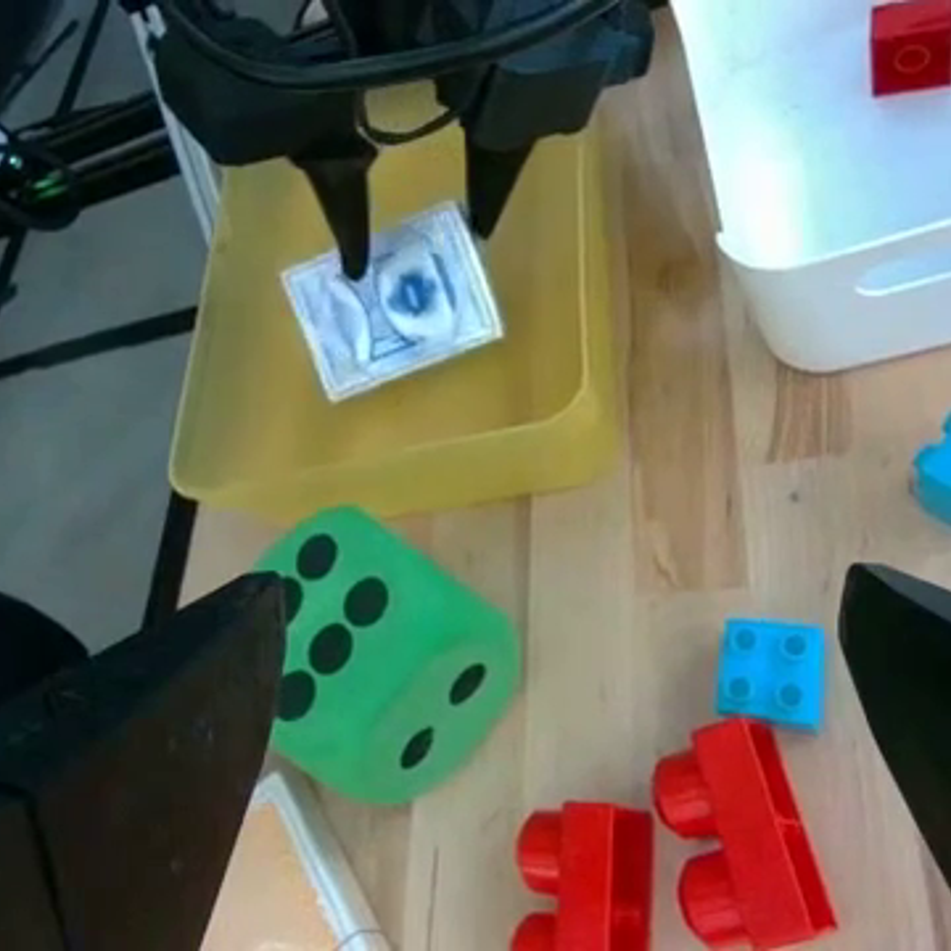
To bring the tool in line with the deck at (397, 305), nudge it left.
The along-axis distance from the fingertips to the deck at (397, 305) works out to 30.2 centimetres.
